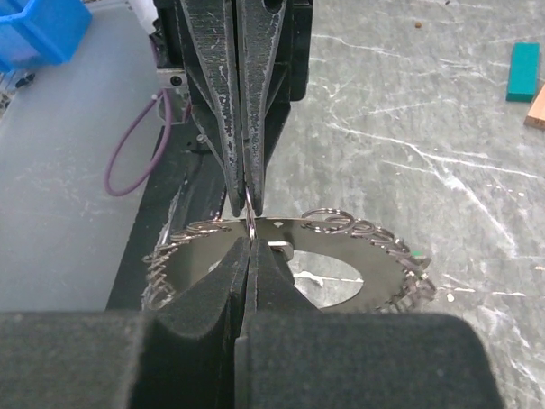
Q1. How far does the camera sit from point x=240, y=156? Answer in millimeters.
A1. Roughly 149 mm

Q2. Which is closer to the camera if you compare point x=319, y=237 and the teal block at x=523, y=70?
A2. Point x=319, y=237

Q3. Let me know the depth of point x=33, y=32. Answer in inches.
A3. Roughly 26.4 in

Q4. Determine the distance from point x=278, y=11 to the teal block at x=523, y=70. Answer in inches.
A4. Roughly 16.1 in

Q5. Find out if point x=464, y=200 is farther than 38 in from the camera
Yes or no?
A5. No

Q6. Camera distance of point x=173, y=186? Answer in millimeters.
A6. Roughly 516 mm

